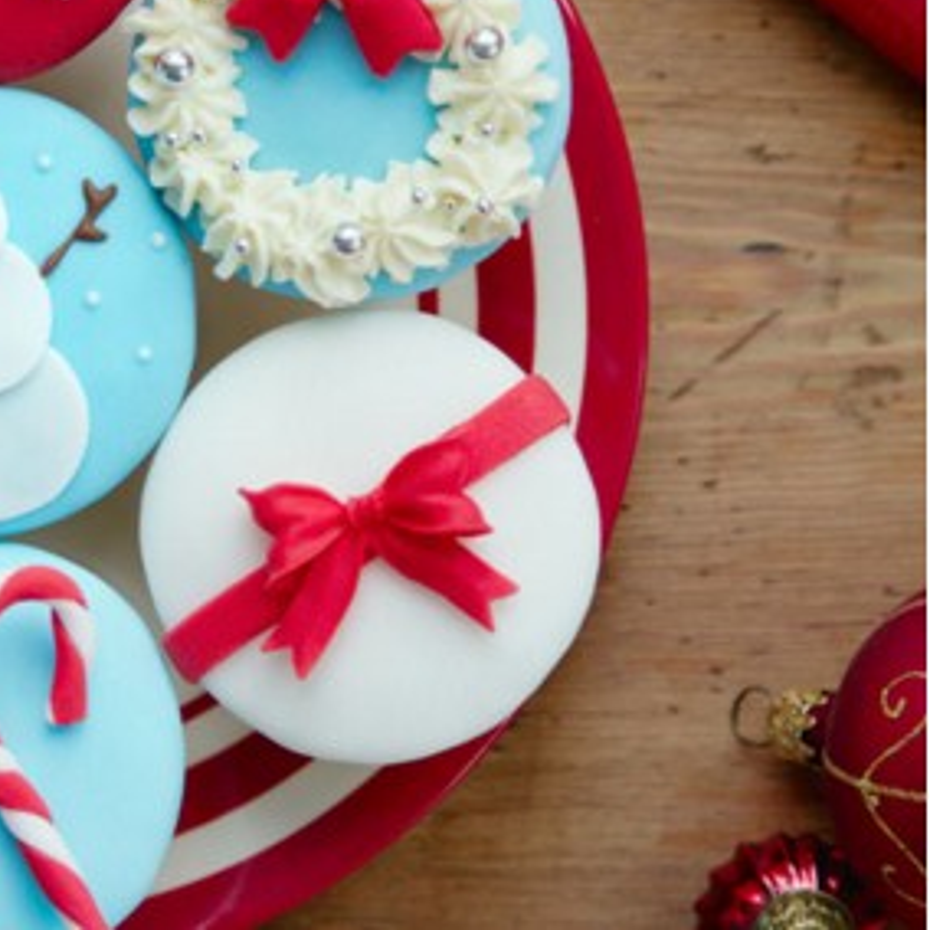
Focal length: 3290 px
Euclidean distance the wreath of piped icing at (x=338, y=204) to the christmas cupcake at (x=371, y=535): 5.0 centimeters
the christmas cupcake at (x=371, y=535) measured width: 6.9 centimeters
measured depth of the blue cupcake with red bow at (x=348, y=80): 50.2 centimeters
camera range to the wreath of piped icing at (x=338, y=204): 50.0 centimeters
